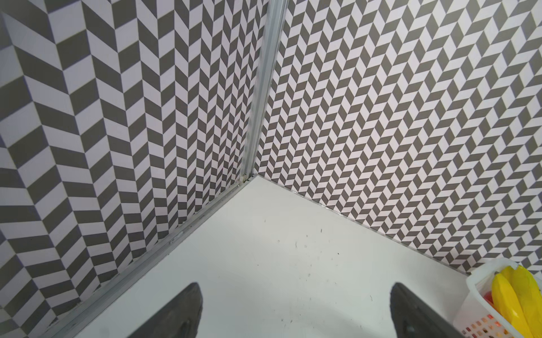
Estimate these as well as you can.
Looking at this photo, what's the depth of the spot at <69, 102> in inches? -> 7.5
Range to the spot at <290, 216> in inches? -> 20.4
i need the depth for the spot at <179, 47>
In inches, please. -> 10.7
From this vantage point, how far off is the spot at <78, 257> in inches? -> 10.1
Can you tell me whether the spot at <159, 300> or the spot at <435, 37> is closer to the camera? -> spot at <159, 300>
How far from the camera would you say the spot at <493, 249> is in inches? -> 20.3
